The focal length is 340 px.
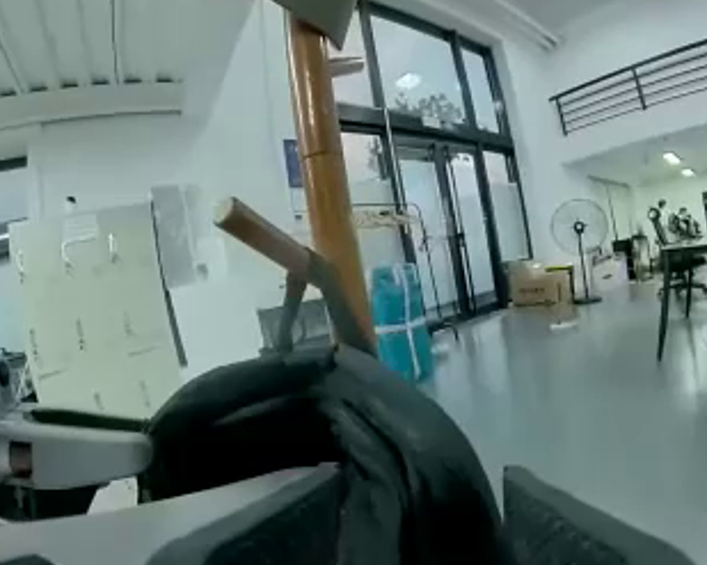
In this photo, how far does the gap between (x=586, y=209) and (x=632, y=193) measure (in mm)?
1534

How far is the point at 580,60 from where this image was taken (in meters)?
4.54

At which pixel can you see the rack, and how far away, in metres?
(316,168), 0.239 metres

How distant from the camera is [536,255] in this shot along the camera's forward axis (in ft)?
16.46

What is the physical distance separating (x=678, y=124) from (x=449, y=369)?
16.009 feet

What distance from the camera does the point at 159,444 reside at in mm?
198

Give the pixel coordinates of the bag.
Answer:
(360,559)

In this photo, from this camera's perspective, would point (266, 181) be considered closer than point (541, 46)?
Yes

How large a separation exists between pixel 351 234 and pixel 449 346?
126.73 inches

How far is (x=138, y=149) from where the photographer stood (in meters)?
2.39

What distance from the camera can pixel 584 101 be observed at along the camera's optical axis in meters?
4.68

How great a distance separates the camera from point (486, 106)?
4879mm

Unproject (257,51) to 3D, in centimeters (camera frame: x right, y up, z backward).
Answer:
(-94.8, 214.2, -293.0)

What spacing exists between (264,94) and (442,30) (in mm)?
3330

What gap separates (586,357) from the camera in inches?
85.38

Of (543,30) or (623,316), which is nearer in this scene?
(623,316)

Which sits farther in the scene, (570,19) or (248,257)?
(570,19)

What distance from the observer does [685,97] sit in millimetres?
3213

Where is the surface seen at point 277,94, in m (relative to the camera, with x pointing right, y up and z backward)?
(-0.728, 1.719, -3.015)
